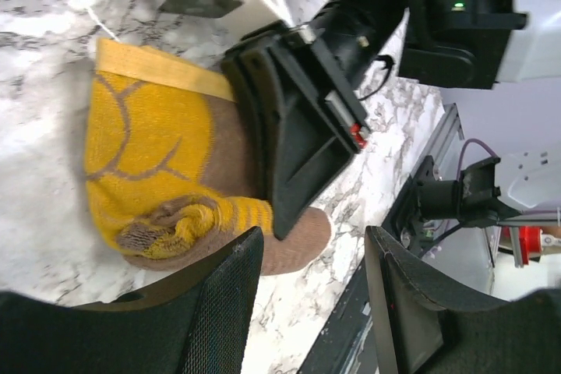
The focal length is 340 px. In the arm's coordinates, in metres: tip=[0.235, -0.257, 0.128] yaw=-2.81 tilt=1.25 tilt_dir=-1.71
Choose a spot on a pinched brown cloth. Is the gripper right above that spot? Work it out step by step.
Pinched brown cloth: pixel (171, 183)
Where the gripper would land: (214, 234)
Gap right in the picture ≈ -0.010 m
Gap up in the picture ≈ 0.031 m
Picture right, in the arm's axes = (cos(yaw), sin(yaw)) = (cos(-2.81), sin(-2.81)) = (-0.946, -0.326)
Picture up, in the arm's axes = (-sin(yaw), cos(yaw)) = (0.326, -0.946)
Move = gap right * picture right + gap up * picture up = -0.010 * (-0.946, -0.326) + 0.031 * (0.326, -0.946) = (0.020, -0.026) m
Target = tip + move = (0.235, -0.257) + (0.020, -0.026) = (0.255, -0.283) m
Length of the move = sqrt(0.020^2 + (-0.026)^2) = 0.033 m
Lined up (within 0.02 m)? 0.033 >= 0.02, so no
